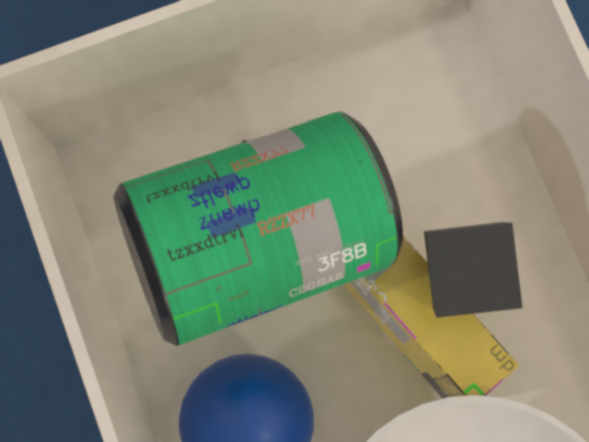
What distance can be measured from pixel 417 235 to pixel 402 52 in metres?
0.107

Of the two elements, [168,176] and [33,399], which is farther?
[33,399]

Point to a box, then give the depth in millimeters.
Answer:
(427, 338), 470 millimeters

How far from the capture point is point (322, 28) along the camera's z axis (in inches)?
21.27

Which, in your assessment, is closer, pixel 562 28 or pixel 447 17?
pixel 562 28

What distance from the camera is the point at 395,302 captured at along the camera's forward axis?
0.473 metres

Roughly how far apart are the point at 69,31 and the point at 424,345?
0.278m

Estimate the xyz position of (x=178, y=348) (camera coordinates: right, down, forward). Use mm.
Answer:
(-63, 69, 543)

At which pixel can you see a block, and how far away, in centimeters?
(473, 269), 43.3 centimeters

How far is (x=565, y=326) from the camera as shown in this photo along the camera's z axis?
0.545 m

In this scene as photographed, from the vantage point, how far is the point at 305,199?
0.409 meters

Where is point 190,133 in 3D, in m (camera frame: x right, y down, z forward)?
(-0.059, -0.049, 0.565)

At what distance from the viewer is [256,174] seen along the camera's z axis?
41.2cm

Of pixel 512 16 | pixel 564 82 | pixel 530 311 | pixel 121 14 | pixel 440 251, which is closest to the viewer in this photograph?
pixel 440 251

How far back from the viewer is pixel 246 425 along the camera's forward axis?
463 mm

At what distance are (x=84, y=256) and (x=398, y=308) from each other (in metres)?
0.166

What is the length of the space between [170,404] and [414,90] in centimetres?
22.1

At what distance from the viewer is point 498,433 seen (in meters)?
0.471

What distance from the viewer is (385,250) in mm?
428
